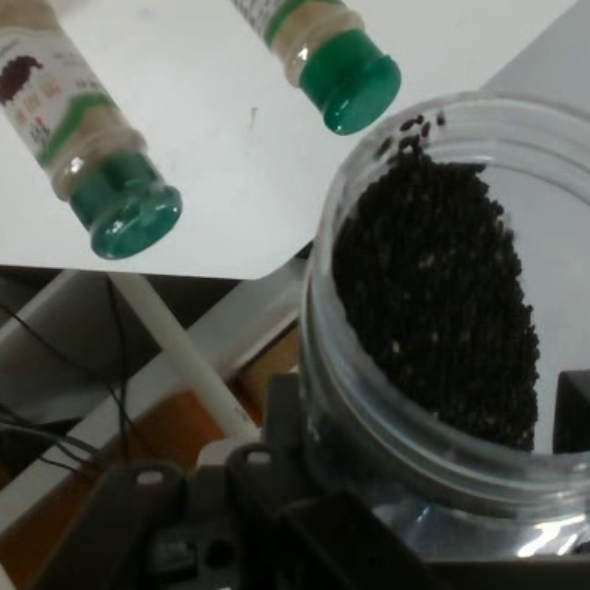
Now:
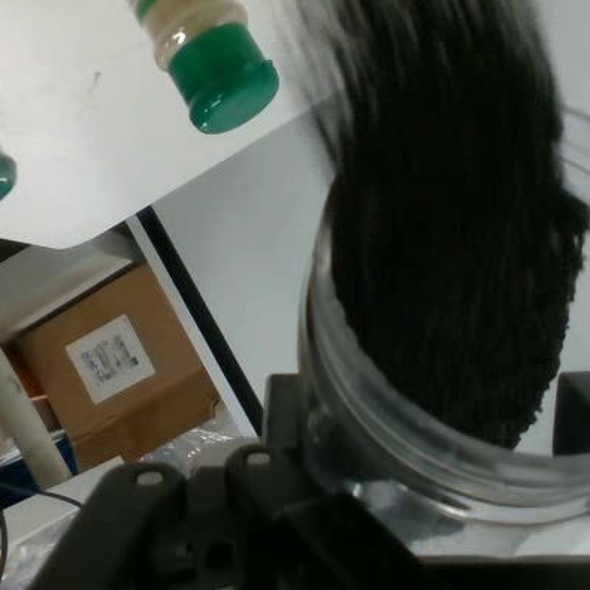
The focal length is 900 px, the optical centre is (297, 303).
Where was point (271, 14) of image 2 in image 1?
[404, 17]
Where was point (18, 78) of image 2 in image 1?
[185, 126]
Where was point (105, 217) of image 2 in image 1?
[290, 239]
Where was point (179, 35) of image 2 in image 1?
[303, 51]
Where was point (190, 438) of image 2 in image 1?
hidden
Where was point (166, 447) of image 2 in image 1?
hidden
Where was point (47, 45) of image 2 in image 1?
[203, 92]
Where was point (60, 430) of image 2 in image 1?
hidden
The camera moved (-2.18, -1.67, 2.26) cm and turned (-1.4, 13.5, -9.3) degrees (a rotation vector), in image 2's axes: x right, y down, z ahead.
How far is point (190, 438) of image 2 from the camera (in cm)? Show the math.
In image 1: hidden, so can't triangulate
Depth by eye ≈ 129.3 cm
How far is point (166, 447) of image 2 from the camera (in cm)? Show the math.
In image 1: hidden, so can't triangulate
Depth by eye ≈ 129.9 cm
